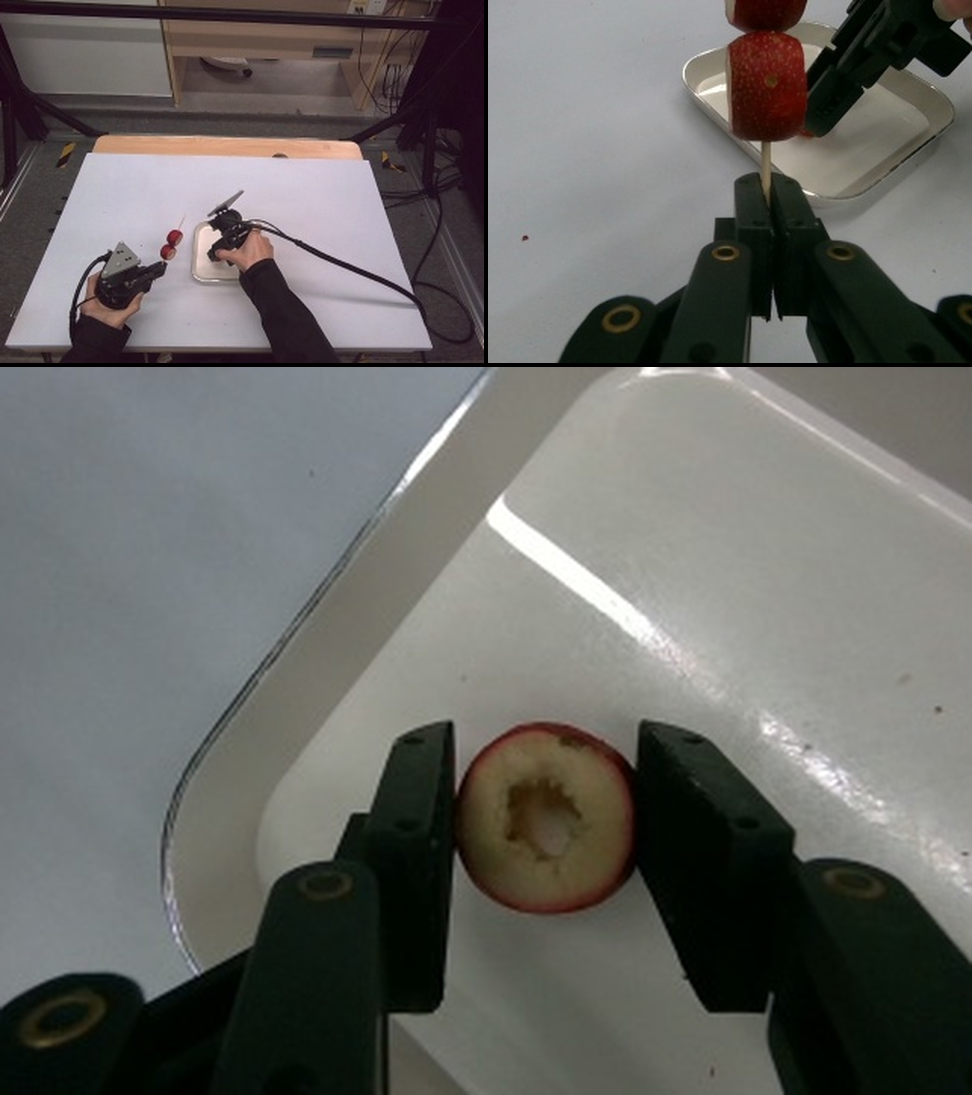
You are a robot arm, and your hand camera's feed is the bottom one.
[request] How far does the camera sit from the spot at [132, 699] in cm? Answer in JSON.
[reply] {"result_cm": 14.2}
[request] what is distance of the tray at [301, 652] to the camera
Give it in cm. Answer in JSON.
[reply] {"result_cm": 11.8}
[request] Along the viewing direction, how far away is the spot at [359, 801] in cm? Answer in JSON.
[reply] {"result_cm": 12.5}
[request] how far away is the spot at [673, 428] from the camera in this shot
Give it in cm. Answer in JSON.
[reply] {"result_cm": 11.6}
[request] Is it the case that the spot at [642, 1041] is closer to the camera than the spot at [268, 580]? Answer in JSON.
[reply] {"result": true}
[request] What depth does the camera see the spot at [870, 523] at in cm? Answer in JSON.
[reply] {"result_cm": 10.7}
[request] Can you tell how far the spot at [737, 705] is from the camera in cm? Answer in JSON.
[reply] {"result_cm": 11.0}
